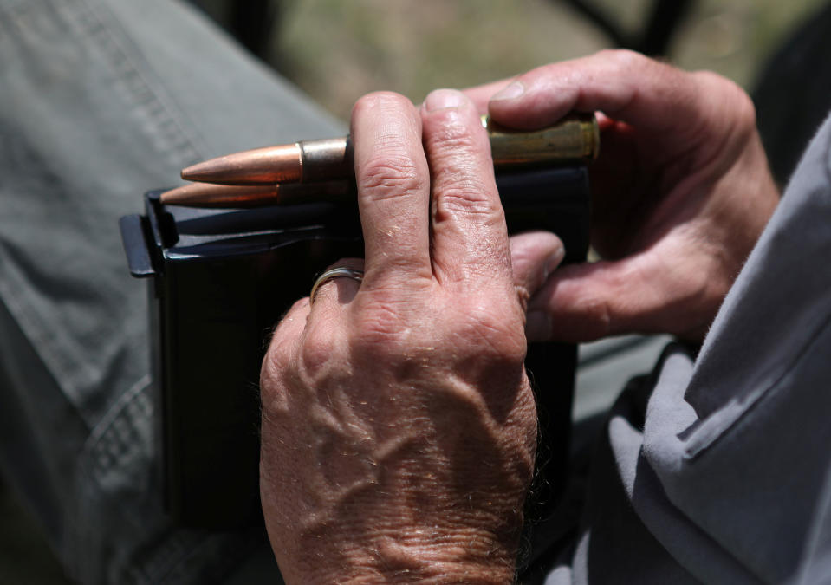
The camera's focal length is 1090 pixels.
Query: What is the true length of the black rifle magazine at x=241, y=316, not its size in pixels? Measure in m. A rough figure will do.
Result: about 0.15 metres
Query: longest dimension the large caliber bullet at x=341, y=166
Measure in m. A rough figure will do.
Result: about 0.14 metres
